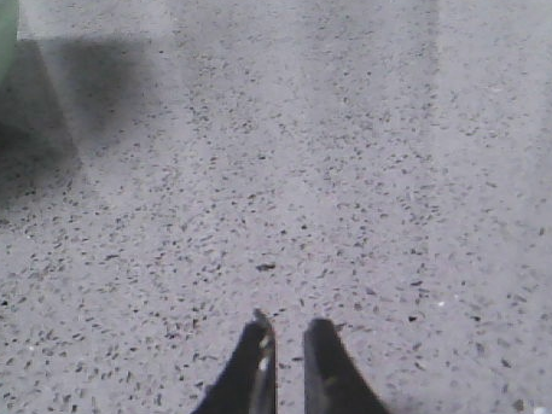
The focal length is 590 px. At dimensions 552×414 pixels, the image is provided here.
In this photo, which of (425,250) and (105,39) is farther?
(105,39)

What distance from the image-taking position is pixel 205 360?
16.8 centimetres

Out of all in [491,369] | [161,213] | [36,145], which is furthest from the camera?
[36,145]

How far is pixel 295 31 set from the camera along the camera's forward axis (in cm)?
35.1

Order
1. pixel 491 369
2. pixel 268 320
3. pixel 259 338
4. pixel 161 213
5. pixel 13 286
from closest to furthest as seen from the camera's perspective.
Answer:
pixel 259 338 < pixel 491 369 < pixel 268 320 < pixel 13 286 < pixel 161 213

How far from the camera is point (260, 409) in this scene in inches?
3.94

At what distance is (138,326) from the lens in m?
0.181

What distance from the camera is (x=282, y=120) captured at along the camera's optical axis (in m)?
0.270

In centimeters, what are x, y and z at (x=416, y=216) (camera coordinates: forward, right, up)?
(20.7, 4.9, -0.3)

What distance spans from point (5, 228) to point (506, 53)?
0.246 m

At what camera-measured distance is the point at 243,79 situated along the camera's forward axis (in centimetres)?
30.8

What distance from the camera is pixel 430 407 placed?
0.490ft

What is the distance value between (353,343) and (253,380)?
0.262ft

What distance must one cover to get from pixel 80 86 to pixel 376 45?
16.2 cm

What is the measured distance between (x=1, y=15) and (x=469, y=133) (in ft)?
0.644

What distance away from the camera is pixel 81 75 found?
33.3 centimetres

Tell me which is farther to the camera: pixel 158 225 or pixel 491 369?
pixel 158 225

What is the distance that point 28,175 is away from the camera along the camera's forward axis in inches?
10.05

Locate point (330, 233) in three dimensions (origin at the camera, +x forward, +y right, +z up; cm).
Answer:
(20.5, 1.9, -0.9)

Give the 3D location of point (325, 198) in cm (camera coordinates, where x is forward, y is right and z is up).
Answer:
(22.1, 1.9, 0.3)

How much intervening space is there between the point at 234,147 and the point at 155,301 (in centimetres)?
9.0

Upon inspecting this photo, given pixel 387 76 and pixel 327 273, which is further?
pixel 387 76

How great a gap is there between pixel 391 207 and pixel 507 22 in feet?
0.582
